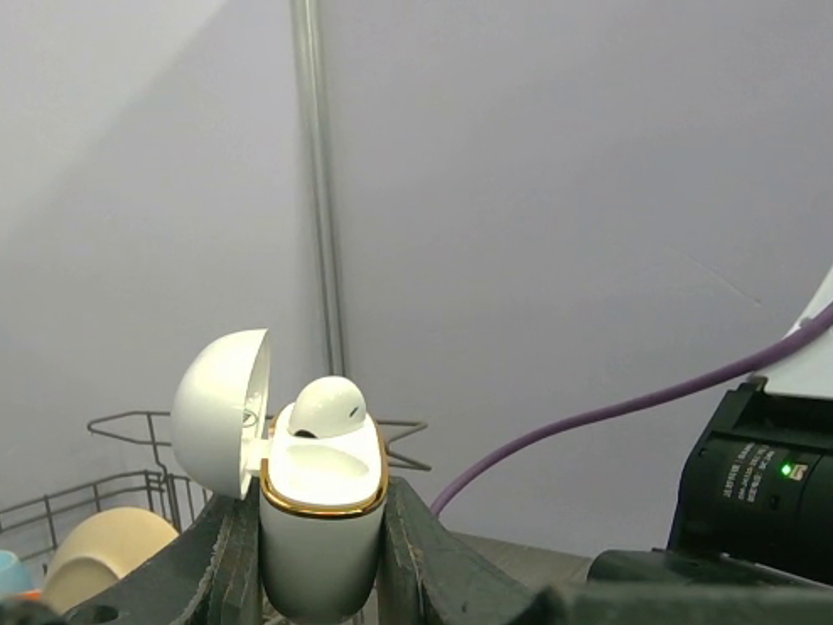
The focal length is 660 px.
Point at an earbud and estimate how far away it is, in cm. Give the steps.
Position in the image: (329, 408)
Edges: (294, 406), (365, 406)
Size in pixels = 365 − 294 = 71 px
Physical size ≈ 1.4 cm
Distance from the camera = focal length × physical size ÷ size in pixels = 660 × 1.4 ÷ 71 = 13.0 cm
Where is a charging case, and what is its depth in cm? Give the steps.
Position in the image: (322, 484)
Edges: (212, 344), (371, 586)
Size in pixels = √((371 − 212)² + (586 − 344)²) = 290 px
Physical size ≈ 5.3 cm
Distance from the camera = focal length × physical size ÷ size in pixels = 660 × 5.3 ÷ 290 = 12.1 cm
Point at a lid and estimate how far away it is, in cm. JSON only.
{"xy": [221, 400], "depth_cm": 10.8}
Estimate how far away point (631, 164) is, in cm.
74.8
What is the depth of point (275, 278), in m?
0.990
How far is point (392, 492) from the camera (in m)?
0.126
